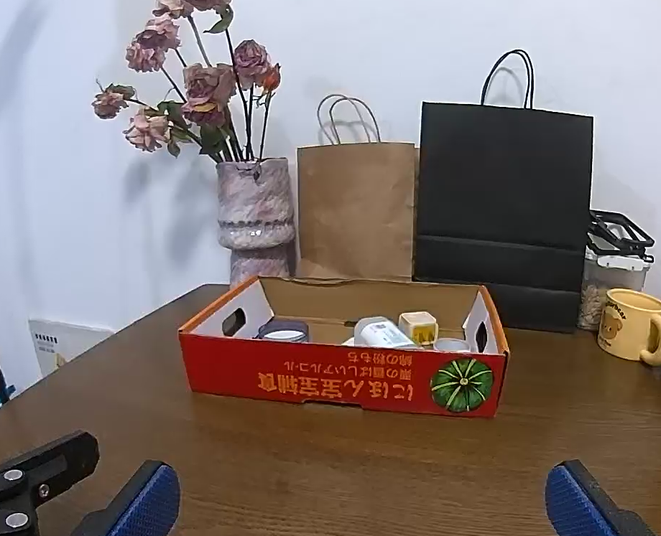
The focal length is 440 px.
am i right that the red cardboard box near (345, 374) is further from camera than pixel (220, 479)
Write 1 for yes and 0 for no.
1
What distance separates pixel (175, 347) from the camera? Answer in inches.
~22.5 inches
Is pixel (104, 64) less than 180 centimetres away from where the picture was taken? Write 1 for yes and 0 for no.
1
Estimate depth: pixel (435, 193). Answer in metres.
~0.620 metres
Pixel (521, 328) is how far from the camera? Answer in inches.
~24.0 inches
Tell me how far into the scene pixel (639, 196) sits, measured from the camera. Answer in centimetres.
~60.7 centimetres
